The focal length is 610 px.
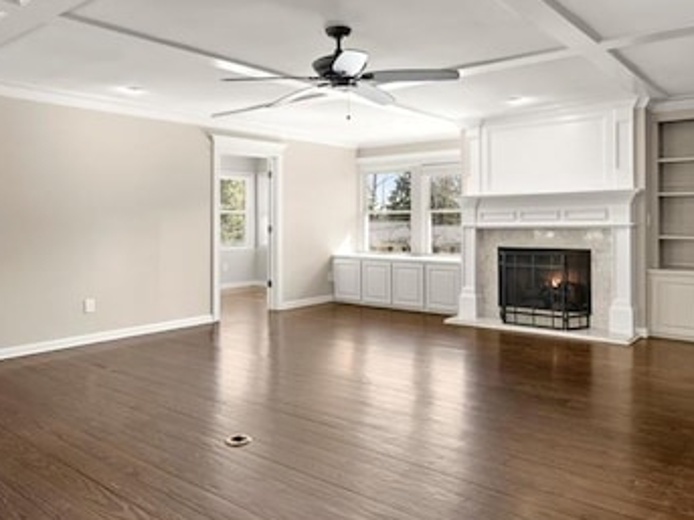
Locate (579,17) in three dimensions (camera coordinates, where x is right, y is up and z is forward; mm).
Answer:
(1447, 1509, 3625)

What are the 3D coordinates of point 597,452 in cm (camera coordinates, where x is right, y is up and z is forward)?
(136, -103, 333)

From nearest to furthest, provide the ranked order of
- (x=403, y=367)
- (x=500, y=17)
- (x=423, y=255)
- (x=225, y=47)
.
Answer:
(x=500, y=17), (x=225, y=47), (x=403, y=367), (x=423, y=255)

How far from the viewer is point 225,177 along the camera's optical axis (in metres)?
10.8

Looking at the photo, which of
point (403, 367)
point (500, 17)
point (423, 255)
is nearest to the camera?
point (500, 17)

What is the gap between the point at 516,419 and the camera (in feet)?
12.7

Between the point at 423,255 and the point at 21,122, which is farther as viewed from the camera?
the point at 423,255

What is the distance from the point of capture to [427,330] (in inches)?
275

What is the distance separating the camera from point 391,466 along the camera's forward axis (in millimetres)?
3202

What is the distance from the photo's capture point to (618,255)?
6.30 m

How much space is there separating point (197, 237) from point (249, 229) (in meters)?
4.11

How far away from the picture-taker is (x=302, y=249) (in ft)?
28.8

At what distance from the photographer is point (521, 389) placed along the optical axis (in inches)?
179

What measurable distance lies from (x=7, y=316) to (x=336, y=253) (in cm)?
460

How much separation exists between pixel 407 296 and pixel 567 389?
4035 mm

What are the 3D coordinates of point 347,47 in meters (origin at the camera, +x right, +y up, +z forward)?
(0.00, 1.52, 4.26)

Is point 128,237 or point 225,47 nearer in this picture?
point 225,47

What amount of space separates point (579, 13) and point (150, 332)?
17.6 feet

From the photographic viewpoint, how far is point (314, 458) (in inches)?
131

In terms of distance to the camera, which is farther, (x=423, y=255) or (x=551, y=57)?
(x=423, y=255)

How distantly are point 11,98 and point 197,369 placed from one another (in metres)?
3.05

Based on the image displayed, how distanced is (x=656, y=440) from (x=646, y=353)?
2373 mm

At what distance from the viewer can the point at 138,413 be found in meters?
4.13
